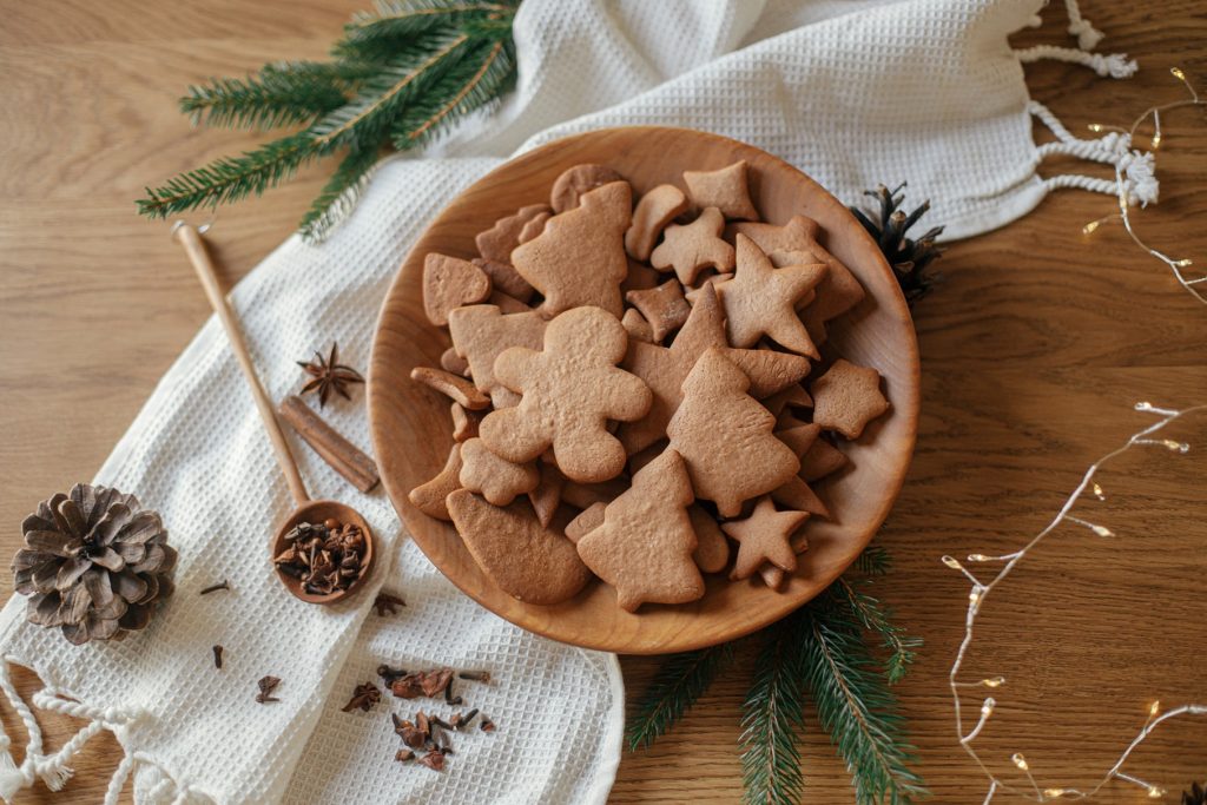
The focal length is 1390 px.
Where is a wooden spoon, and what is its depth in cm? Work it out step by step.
Pixel: (274, 431)
Endpoints: (180, 220), (347, 594)
Size in the image = sqrt((347 - 180)**2 + (594 - 220)**2) = 410 px
True size ~ 23.6 cm
Distance from the camera = focal length * true size / size in the image = 1390 * 23.6 / 410 = 80.0 cm
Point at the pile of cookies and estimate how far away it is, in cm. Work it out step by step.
Pixel: (641, 390)
Endpoints: (467, 546), (818, 231)
Size in the image = sqrt((818 - 467)**2 + (546 - 231)**2) = 472 px
True size ~ 24.3 cm
Distance from the camera = focal length * true size / size in the image = 1390 * 24.3 / 472 = 71.6 cm
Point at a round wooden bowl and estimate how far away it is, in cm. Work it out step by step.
Pixel: (851, 340)
Endpoints: (373, 344), (914, 436)
Size in the image = sqrt((914 - 373)**2 + (436 - 344)**2) = 549 px
True size ~ 29.0 cm
Distance from the camera = focal length * true size / size in the image = 1390 * 29.0 / 549 = 73.4 cm
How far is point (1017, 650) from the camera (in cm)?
77.9
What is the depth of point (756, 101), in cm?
81.1
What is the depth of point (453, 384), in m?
0.731
